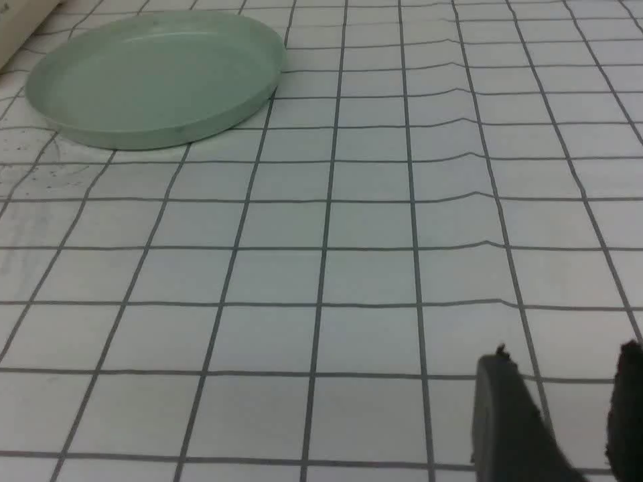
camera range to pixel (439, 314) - 28.2 cm
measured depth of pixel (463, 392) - 25.0 cm
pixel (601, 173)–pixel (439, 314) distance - 14.7 cm
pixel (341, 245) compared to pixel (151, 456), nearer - pixel (151, 456)
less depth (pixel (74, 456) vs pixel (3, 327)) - pixel (74, 456)
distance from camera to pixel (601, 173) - 35.2 cm
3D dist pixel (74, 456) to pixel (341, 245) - 15.8 cm
